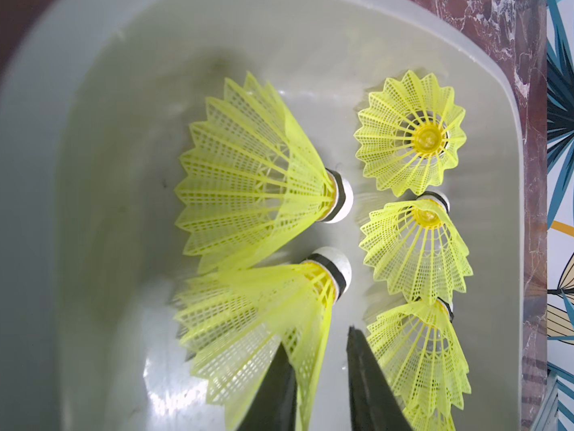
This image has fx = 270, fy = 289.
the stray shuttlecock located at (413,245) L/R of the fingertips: Right.
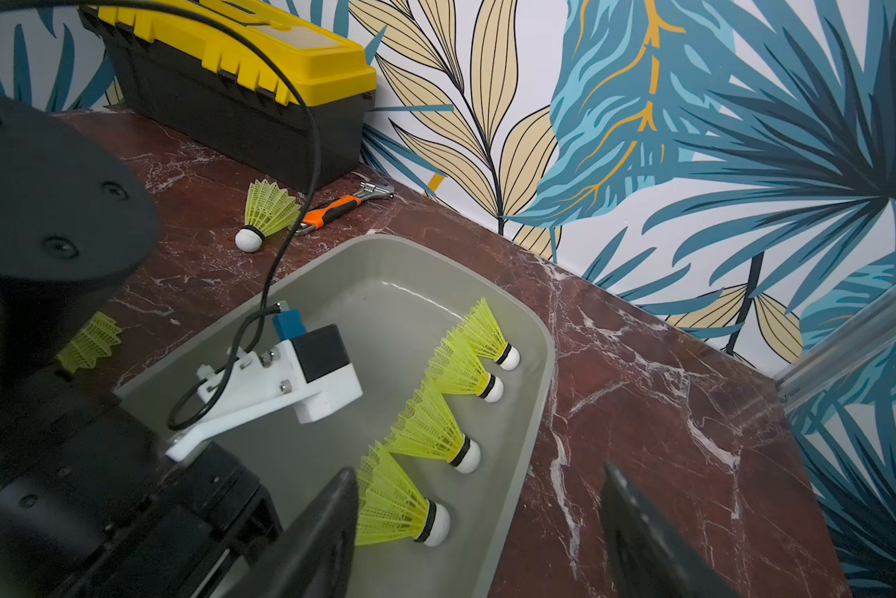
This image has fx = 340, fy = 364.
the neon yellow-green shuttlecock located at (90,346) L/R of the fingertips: Left.
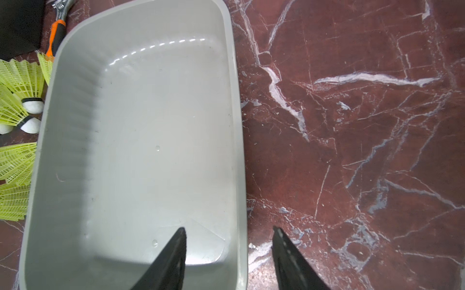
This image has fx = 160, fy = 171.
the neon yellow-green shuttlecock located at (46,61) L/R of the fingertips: Left.
